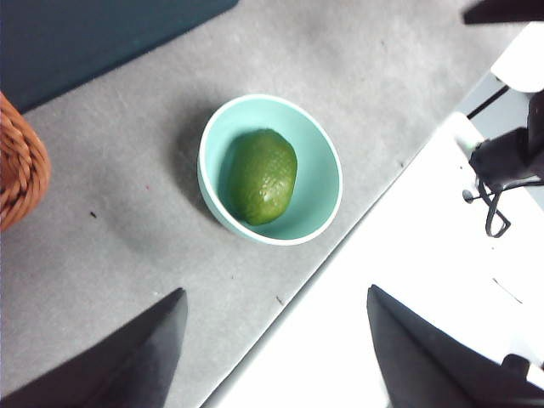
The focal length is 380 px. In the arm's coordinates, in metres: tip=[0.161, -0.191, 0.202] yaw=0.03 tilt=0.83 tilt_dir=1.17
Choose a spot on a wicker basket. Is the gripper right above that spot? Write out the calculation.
Wicker basket: at (25, 163)
Going straight down, the gripper lands at: (174, 332)
Gap right in the image: about -0.099 m
Gap up in the image: about 0.080 m
Image right, in the arm's axes = (cos(yaw), sin(yaw)) = (cos(0.03), sin(0.03)) = (1.000, 0.030)
Image up, in the arm's axes = (-sin(yaw), cos(yaw)) = (-0.030, 1.000)
Move = gap right * image right + gap up * image up = -0.099 * (1.000, 0.030) + 0.080 * (-0.030, 1.000) = (-0.101, 0.077) m
Goal = tip + move = (0.161, -0.191) + (-0.101, 0.077) = (0.060, -0.114) m
Distance to move = sqrt((-0.101)^2 + 0.077^2) = 0.127 m
Lined up (within 0.02 m)? 0.127 >= 0.02, so no
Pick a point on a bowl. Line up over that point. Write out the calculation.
Bowl: at (314, 204)
Going straight down, the gripper lands at: (174, 332)
Gap right in the image: about 0.098 m
Gap up in the image: about 0.099 m
Image right, in the arm's axes = (cos(yaw), sin(yaw)) = (cos(0.03), sin(0.03)) = (1.000, 0.030)
Image up, in the arm's axes = (-sin(yaw), cos(yaw)) = (-0.030, 1.000)
Move = gap right * image right + gap up * image up = 0.098 * (1.000, 0.030) + 0.099 * (-0.030, 1.000) = (0.095, 0.102) m
Goal = tip + move = (0.161, -0.191) + (0.095, 0.102) = (0.256, -0.089) m
Distance to move = sqrt(0.095^2 + 0.102^2) = 0.139 m
Lined up before the move (within 0.02 m)? 0.139 >= 0.02, so no
